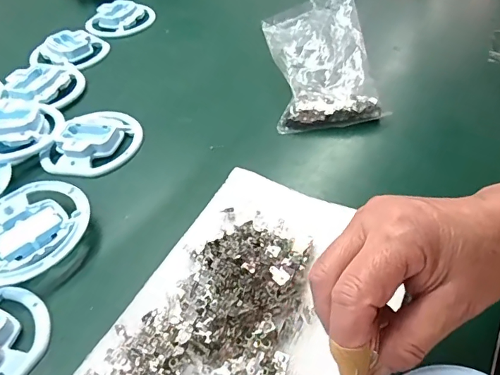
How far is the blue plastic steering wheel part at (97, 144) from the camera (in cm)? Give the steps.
Opposite edges: (39, 156), (143, 135)
Physical span ≈ 11.4 cm
Apparent span = √((143 - 39)² + (156 - 135)²) = 106 px
Focal length ≈ 430 px
Depth = focal length · physical span / apparent span = 430 · 11.4 / 106 = 46.2 cm
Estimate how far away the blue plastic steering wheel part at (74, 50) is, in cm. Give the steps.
Opposite edges: (37, 46), (107, 54)
Physical span ≈ 10.0 cm
Apparent span = √((107 - 37)² + (54 - 46)²) = 70 px
Depth = focal length · physical span / apparent span = 430 · 10.0 / 70 = 61.4 cm
